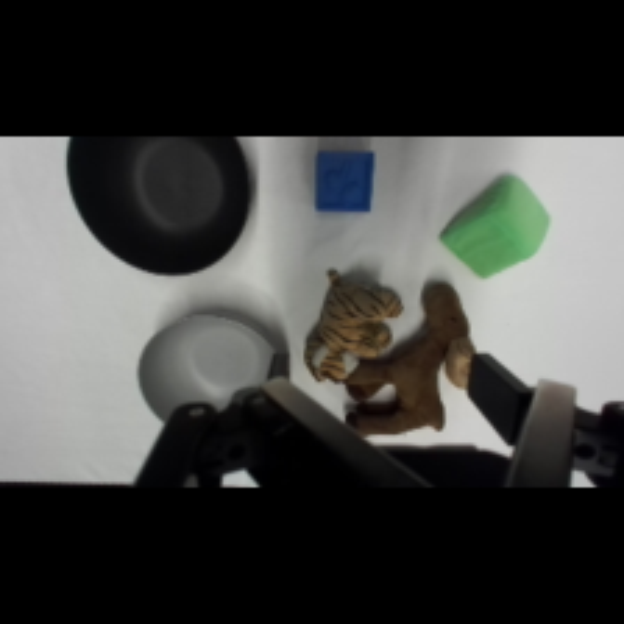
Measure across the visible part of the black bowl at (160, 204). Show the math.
True size ≈ 16.7 cm
Edges: (79, 206), (246, 206)
Apparent size = 246 - 79 = 167 px
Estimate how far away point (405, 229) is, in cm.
40.3
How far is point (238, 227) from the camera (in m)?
0.362
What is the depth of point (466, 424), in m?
0.503
